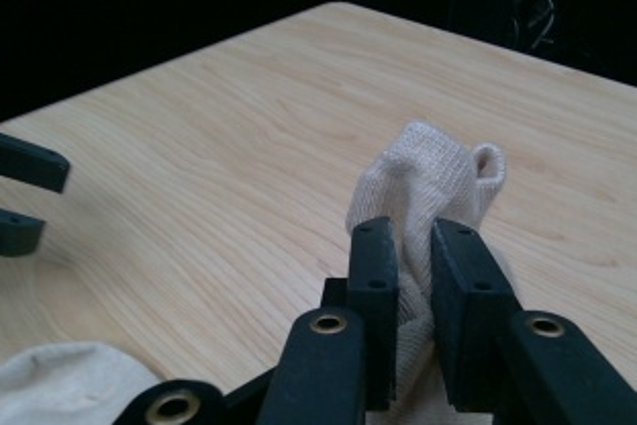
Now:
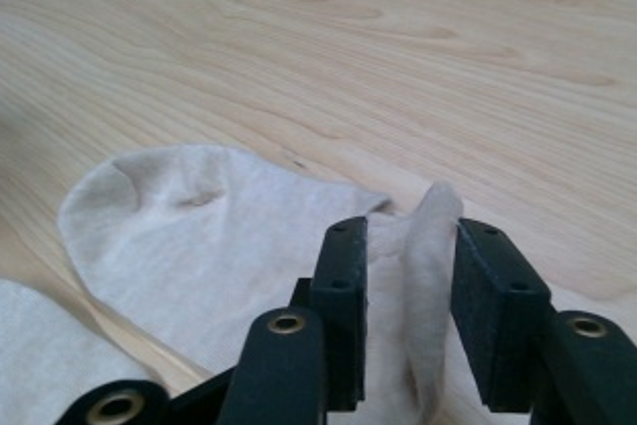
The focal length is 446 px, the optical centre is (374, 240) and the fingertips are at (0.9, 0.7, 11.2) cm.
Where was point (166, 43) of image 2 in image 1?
[224, 158]
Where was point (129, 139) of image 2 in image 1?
[194, 237]
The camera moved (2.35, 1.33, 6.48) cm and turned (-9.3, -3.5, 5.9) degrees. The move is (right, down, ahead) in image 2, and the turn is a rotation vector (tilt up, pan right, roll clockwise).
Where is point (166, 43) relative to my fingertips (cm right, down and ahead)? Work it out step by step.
Match in image 1: (224, 158)
Lens distortion: small
With the camera's turn undone = (224, 158) rotated by (9.3, 3.5, -5.9) degrees = (237, 98)
Parallax in x = 237 − 166 = 71 px
Pixels from centre = 237 − 374 = -137 px
Depth = (focal length × move right − pixels from centre × move ahead) / parallax = (446 × 2.35 − (-137) × 6.48) / 71 = (1048.1 − (-887.76)) / 71 = 1935.86 / 71 = 27.3 cm
Right of the camera ≈ -12.9 cm
Down from the camera ≈ -12.2 cm
From the fingertips = (right, down, depth) − fingertips = (-12.9, -12.2, 27.3) − (0.9, 0.7, 11.2) = (-13.8, -12.9, 16.1) cm
If I closed now, would that point be between the fingertips? no
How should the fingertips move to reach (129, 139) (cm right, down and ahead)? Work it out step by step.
Match in image 1: (194, 237)
Lens distortion: small
With the camera's turn undone = (194, 237) rotated by (9.3, 3.5, -5.9) degrees = (220, 182)
Parallax in x = 220 − 129 = 91 px
Pixels from centre = 220 − 374 = -154 px
Depth = (focal length × move right − pixels from centre × move ahead) / parallax = (446 × 2.35 − (-154) × 6.48) / 91 = (1048.1 − (-997.92)) / 91 = 2046.02 / 91 = 22.5 cm
Right of the camera = (x − centre x) × depth / focal length = (129 − 374) × 22.5 / 446 = -12.4 cm
Down from the camera = (y − centre y) × depth / focal length = (139 − 240) × 22.5 / 446 = -5.1 cm
From the fingertips = (right, down, depth) − fingertips = (-12.4, -5.1, 22.5) − (0.9, 0.7, 11.2) = (-13.3, -5.8, 11.3) cm
If I closed now, would that point be between the fingertips? no
